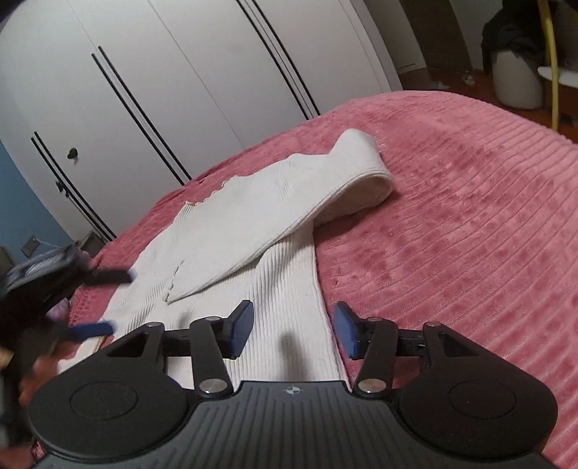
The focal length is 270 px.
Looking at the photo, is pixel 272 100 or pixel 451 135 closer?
pixel 451 135

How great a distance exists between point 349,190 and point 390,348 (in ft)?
0.589

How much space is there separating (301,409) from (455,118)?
0.366m

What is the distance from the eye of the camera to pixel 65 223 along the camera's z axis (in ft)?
4.984

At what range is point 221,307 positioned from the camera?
0.248 metres

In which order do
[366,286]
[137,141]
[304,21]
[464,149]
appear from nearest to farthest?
[366,286] → [464,149] → [304,21] → [137,141]

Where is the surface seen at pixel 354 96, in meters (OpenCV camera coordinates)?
(0.312, -0.748, 1.190)

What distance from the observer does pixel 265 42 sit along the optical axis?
100.9 centimetres

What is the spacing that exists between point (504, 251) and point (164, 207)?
2.421 feet

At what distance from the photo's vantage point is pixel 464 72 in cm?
171.6

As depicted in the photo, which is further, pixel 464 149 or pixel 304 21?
pixel 304 21

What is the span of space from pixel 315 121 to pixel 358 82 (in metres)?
0.826

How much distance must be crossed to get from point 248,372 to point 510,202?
24.2cm

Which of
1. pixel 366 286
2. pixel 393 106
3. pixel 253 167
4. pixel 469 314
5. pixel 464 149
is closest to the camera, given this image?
pixel 469 314

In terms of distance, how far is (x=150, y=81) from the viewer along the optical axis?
3.499ft

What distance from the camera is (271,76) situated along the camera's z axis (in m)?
1.122

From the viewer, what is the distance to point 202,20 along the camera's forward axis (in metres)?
0.905

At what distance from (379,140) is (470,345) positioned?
32.7cm

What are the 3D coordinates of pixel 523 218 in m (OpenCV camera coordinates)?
(0.172, -0.019, 0.144)

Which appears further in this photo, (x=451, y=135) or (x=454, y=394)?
(x=451, y=135)

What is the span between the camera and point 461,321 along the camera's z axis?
13.2cm

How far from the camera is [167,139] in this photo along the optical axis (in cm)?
128.0

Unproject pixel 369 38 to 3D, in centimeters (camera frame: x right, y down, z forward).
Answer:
(37.4, -100.8, 99.2)
